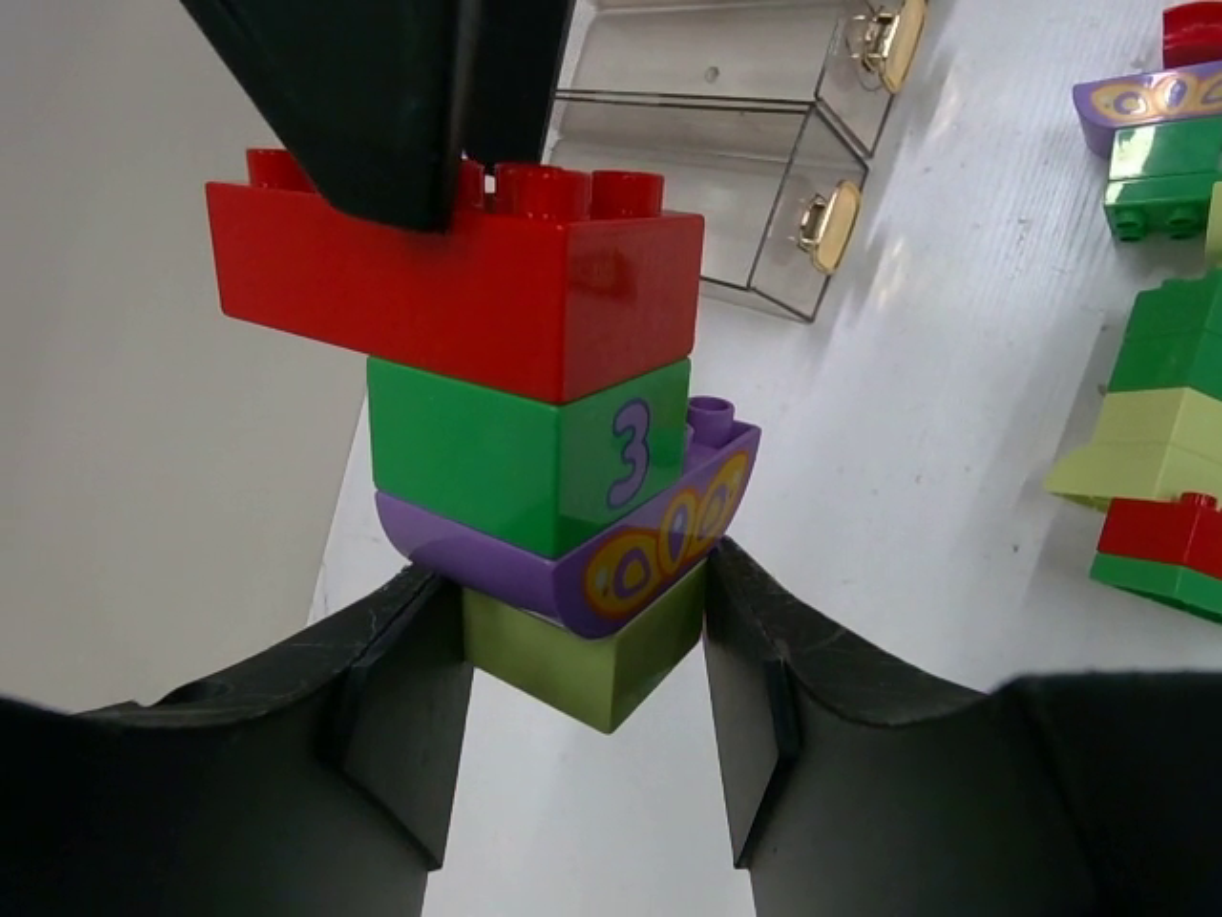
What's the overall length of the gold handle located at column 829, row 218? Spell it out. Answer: Four centimetres
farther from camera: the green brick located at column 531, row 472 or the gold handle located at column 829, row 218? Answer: The gold handle
